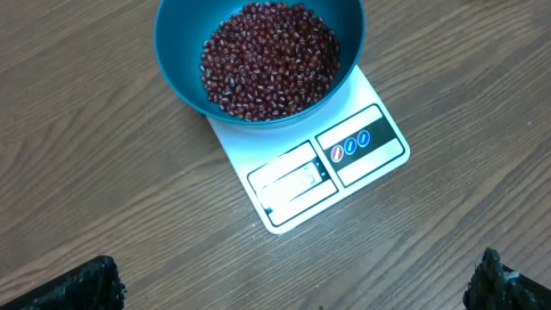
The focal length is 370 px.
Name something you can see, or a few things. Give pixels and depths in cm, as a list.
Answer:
- bright-blue bowl (182,10): 32.3 cm
- white scale (312,164): 34.1 cm

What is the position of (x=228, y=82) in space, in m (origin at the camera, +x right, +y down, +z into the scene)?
(-0.042, -0.065, 0.336)

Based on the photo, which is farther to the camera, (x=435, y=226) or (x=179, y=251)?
(x=179, y=251)

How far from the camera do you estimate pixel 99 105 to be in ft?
1.325

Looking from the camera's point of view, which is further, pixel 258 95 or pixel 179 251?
pixel 179 251

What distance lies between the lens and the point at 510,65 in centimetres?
35.9

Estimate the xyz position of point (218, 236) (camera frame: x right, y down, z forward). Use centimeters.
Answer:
(-5.3, 7.6, 35.3)

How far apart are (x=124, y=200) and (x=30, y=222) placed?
3.79 inches

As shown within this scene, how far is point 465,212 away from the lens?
33.1 cm

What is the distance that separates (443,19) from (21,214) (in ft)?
1.564

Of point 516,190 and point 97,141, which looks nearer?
point 516,190

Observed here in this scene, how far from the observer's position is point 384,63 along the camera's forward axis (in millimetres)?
376

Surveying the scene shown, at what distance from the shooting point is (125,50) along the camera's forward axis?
417 millimetres

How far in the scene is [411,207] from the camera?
1.107 feet

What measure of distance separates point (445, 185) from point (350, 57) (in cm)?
15.4

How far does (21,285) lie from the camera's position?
366 millimetres

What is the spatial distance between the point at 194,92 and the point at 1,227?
24.3cm

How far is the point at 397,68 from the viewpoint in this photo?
373 mm
